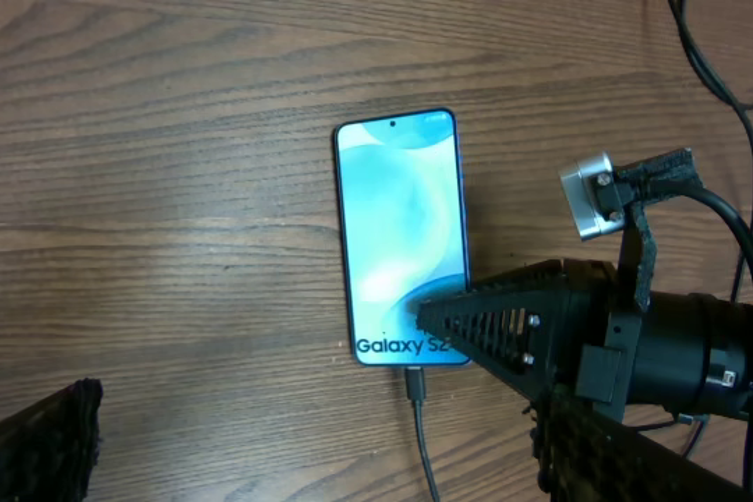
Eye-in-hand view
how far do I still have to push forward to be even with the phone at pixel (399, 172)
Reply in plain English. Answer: Projected onto the approach axis, the distance from the fingertips to the phone at pixel (399, 172) comes to 21.6 centimetres.
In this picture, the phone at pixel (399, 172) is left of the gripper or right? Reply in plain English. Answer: To bring the tool in line with the phone at pixel (399, 172), nudge it right.
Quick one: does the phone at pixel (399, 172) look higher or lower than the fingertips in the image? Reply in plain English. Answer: The phone at pixel (399, 172) is higher in the image.
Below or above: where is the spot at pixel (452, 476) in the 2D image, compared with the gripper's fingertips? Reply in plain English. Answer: In the 2D image, the spot at pixel (452, 476) is below the gripper's fingertips.
